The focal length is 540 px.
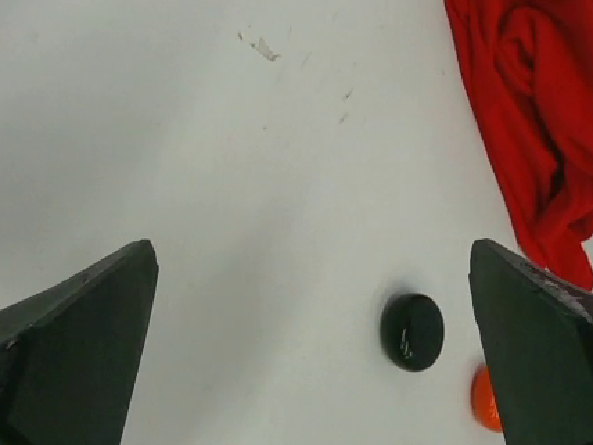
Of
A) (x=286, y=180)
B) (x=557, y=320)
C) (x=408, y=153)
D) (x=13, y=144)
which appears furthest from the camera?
(x=408, y=153)

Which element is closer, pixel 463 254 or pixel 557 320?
pixel 557 320

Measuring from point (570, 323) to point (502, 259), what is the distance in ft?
0.116

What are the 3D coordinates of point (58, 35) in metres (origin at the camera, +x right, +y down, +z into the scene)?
(-0.100, -0.079, 0.226)

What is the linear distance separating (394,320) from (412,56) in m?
0.188

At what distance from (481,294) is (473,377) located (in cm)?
29.5

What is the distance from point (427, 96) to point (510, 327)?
0.984 feet

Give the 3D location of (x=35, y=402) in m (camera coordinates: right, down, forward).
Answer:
(-0.041, 0.028, 0.088)

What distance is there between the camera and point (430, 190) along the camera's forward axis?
385 millimetres

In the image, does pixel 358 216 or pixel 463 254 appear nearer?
pixel 358 216

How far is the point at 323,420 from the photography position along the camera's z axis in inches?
12.13

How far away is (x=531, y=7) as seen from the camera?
1.328 feet

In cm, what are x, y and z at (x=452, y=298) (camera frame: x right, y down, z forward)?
(11.4, 5.5, 39.3)

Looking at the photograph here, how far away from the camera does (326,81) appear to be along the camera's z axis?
32.5cm

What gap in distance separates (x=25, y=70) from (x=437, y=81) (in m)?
0.286

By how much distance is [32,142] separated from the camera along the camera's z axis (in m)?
0.218

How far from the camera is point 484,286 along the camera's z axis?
0.136 m

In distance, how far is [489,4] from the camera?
0.392 m

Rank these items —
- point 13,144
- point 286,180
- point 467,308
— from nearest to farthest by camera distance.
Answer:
1. point 13,144
2. point 286,180
3. point 467,308

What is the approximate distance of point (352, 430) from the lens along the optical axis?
32.2 centimetres

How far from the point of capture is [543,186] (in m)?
0.442

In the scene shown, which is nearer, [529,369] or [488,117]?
[529,369]

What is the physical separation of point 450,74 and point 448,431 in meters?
0.264
